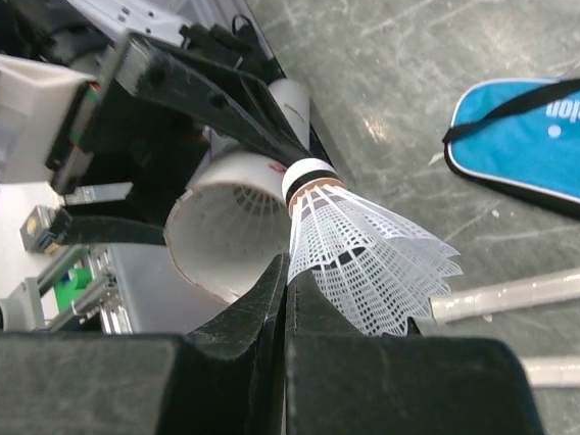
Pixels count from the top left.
depth from camera for point (448, 303)
In m, please.
About 0.404 m.
What's the range from the camera to point (435, 76), in m?
About 0.452 m.
Point (283, 41) closer than point (523, 326)? Reply YES or NO.
NO.
Depth estimate for point (291, 35), please. In m, please.
About 0.581 m.
How far is point (244, 75) from where the picture was taken, in m?
About 0.233 m.
Tell me how far into the scene point (338, 57) sits, measured from the camera. In m, please.
About 0.531 m.
